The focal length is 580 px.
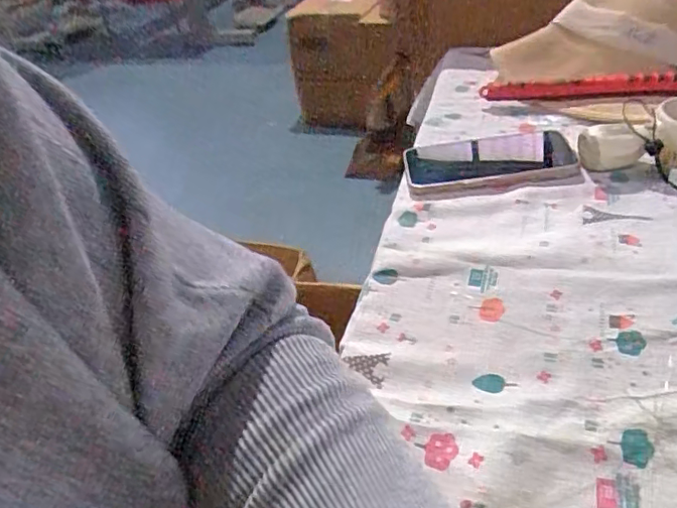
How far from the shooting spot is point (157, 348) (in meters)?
0.25

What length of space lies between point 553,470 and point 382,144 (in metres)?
1.94

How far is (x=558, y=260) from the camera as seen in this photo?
0.42 m

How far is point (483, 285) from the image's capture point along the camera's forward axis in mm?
414

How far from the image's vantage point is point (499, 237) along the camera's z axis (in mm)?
452

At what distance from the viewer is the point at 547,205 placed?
482 mm

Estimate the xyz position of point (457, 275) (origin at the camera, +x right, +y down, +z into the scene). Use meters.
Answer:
(0.090, 0.016, 0.426)

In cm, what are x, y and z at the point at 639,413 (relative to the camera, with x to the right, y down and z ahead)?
(16.9, 9.0, 31.2)

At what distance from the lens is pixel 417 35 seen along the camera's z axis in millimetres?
1788

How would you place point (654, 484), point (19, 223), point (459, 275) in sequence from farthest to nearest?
point (459, 275) → point (654, 484) → point (19, 223)

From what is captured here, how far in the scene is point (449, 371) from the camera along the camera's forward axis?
35.6 centimetres

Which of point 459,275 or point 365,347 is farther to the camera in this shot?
point 459,275

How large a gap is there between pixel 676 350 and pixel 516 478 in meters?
0.14

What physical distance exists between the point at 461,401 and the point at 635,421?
96 mm

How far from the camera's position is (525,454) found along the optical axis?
300 mm

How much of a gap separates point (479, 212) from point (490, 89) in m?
0.23

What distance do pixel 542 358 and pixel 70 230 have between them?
10.75 inches

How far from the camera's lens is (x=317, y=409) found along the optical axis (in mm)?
260

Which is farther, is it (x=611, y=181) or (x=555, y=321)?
(x=611, y=181)

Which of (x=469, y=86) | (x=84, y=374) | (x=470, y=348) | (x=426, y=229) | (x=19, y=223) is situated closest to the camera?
(x=19, y=223)

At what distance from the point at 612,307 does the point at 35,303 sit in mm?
337

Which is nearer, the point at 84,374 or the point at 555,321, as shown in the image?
the point at 84,374

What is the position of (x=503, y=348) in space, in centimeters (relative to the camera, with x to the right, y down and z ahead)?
(10.6, 6.0, 36.3)
